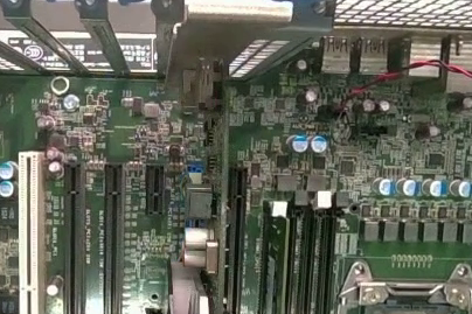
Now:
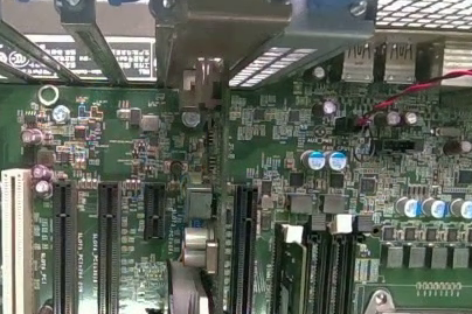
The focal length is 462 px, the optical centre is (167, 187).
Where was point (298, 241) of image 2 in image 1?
[283, 214]
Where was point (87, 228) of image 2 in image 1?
[94, 205]
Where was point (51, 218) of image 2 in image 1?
[62, 196]
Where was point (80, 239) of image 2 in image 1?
[87, 215]
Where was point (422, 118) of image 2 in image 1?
[395, 106]
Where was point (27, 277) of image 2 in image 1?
[40, 249]
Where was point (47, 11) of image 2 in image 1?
[69, 9]
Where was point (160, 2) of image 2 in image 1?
[160, 3]
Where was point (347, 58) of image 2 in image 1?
[326, 52]
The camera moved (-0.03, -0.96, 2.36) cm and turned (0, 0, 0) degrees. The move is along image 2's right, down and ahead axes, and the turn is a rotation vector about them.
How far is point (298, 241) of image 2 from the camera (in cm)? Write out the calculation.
Same point in image 1: (283, 214)
Lens distortion: small
Corrected for the turn = (283, 214) rotated by (0, 0, 0) degrees = (283, 214)
Shift in y = 214 − 241 = -27 px
Pixels from centre = 214 − 187 = 27 px
Depth = (focal length × move down − pixels from centre × move ahead) / shift = (462 × (-0.96) − 27 × 2.36) / (-27) = (-443.52 − 63.72) / (-27) = -507.24 / (-27) = 18.8 cm
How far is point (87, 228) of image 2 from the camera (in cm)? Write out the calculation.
Same point in image 1: (94, 205)
Lens distortion: small
Corrected for the turn = (94, 205) rotated by (0, 0, 0) degrees = (94, 205)
Shift in y = 205 − 228 = -23 px
Pixels from centre = 205 − 187 = 18 px
Depth = (focal length × move down − pixels from centre × move ahead) / shift = (462 × (-0.96) − 18 × 2.36) / (-23) = (-443.52 − 42.48) / (-23) = -486 / (-23) = 21.1 cm
